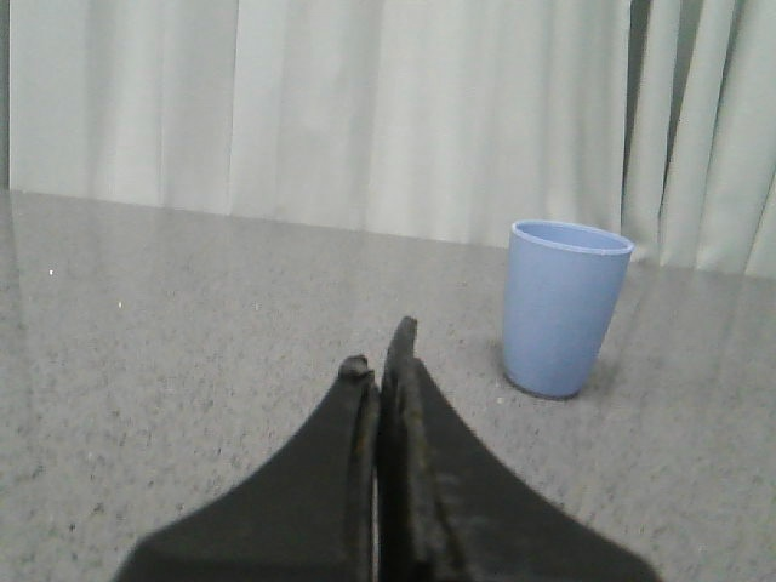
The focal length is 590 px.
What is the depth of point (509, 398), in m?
0.398
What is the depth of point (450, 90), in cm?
74.6
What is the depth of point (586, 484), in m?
0.316
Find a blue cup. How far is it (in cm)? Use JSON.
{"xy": [566, 267], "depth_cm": 36.6}
